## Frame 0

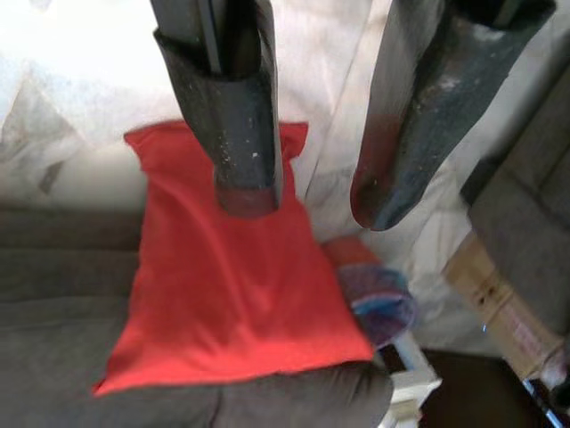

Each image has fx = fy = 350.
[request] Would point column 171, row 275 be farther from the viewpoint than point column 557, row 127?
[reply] no
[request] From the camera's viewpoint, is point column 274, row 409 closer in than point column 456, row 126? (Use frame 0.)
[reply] no
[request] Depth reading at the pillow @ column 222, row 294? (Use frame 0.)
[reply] 46.7 cm
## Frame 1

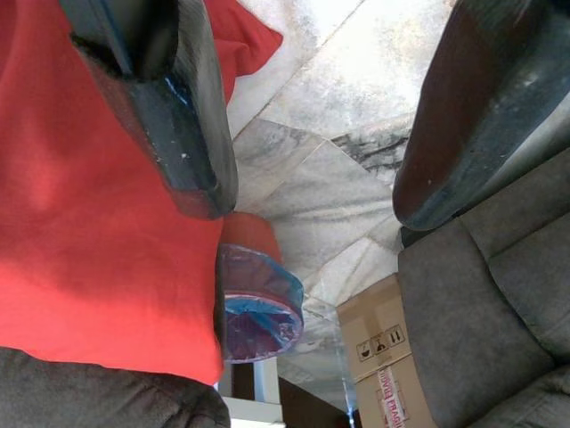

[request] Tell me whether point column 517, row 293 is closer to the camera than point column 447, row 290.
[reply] yes
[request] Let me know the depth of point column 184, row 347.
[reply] 26.3 cm
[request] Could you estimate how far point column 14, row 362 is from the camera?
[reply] 24.8 cm
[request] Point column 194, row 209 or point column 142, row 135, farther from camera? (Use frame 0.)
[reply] point column 142, row 135
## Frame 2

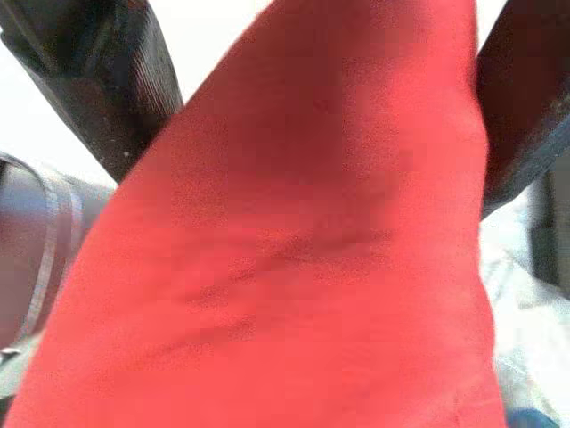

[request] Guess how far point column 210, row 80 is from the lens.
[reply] 6.5 cm
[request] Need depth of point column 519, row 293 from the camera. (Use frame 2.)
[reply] 80.4 cm
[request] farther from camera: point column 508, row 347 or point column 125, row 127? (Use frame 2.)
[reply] point column 508, row 347
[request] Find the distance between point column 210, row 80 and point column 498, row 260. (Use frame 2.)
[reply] 88.7 cm
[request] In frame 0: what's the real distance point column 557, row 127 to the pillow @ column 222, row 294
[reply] 83.5 cm
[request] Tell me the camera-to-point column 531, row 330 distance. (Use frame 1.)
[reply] 57.3 cm
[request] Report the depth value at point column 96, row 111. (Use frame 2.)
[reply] 5.7 cm
